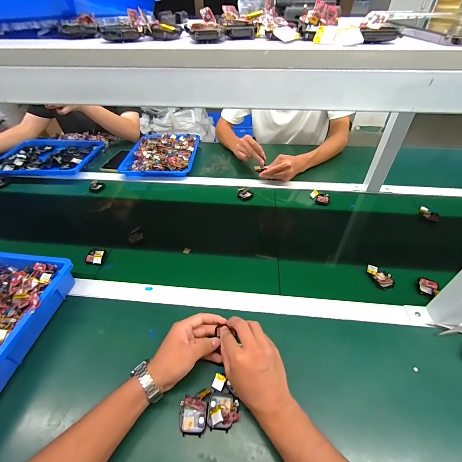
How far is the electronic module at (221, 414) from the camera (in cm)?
37.3
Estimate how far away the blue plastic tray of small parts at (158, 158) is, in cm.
96.5
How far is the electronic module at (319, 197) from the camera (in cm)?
76.5
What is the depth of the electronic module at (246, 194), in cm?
77.8
